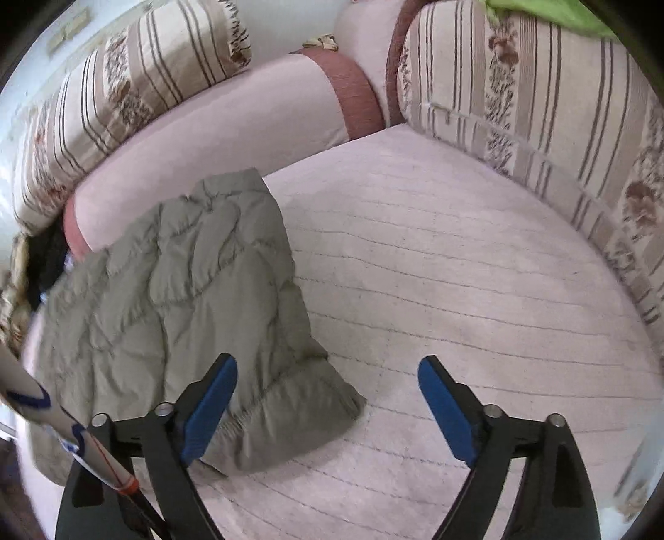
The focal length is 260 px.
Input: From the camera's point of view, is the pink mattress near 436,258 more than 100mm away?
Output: yes
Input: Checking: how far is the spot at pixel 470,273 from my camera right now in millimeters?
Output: 228mm
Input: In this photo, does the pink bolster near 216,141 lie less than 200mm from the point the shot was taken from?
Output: no
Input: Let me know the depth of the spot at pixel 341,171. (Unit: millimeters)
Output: 391mm
